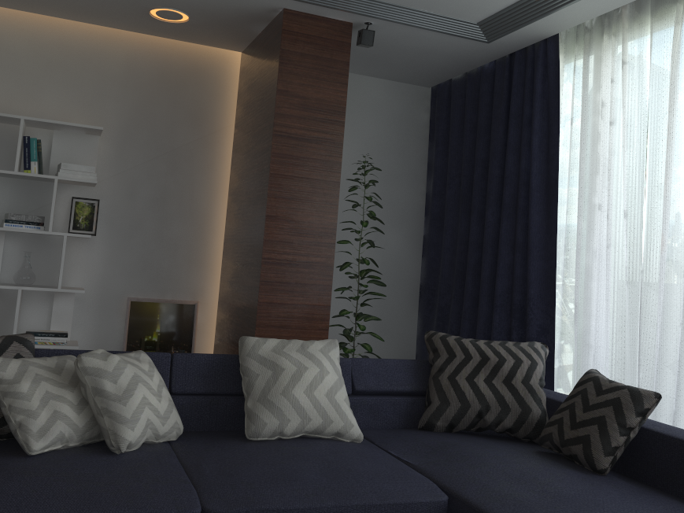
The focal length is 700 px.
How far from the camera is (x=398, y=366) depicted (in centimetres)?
339

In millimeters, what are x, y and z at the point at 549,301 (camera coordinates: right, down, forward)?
(1237, 267, 4216)

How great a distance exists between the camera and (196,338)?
509 cm

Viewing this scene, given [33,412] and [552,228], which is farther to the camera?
[552,228]

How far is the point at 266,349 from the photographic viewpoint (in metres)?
2.98

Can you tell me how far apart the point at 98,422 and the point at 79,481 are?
364 millimetres

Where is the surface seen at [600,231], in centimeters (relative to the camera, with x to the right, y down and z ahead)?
(144, -14, 391)

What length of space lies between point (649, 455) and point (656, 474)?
0.23 ft

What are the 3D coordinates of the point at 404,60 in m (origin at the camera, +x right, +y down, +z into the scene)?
(0.45, -1.42, 4.98)

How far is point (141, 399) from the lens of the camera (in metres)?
2.56

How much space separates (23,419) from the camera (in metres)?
2.34

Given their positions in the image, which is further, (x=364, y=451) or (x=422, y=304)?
(x=422, y=304)

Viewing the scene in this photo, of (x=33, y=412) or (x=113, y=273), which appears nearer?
(x=33, y=412)

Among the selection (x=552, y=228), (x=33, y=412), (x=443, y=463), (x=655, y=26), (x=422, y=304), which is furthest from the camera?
(x=422, y=304)

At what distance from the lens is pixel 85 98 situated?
4.76 meters

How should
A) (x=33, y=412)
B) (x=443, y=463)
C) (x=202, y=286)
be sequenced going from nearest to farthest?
1. (x=33, y=412)
2. (x=443, y=463)
3. (x=202, y=286)

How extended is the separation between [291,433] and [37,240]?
275 centimetres

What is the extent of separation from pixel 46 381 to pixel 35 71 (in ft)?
9.65

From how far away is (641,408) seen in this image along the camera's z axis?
8.93 ft

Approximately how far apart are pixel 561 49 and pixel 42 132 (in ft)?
11.4

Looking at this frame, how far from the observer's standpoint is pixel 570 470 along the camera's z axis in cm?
271

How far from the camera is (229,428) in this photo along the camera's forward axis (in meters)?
2.99

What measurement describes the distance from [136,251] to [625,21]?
3.47 m
